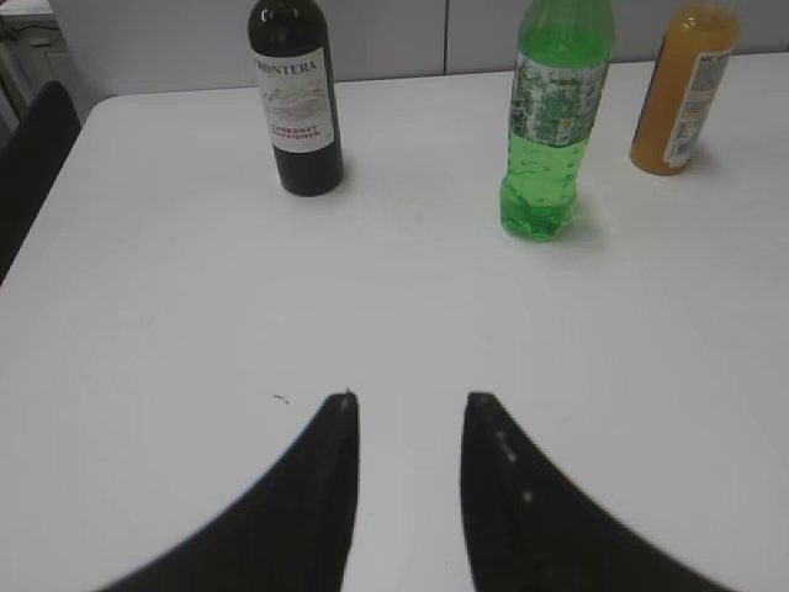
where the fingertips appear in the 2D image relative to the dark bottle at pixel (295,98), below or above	below
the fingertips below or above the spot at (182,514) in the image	above
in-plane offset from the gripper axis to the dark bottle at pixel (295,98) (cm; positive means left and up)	(8.7, 3.8)
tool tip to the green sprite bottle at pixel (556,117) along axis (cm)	32.8
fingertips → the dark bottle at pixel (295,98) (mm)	413
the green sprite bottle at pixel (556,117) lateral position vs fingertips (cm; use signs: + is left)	-10.4
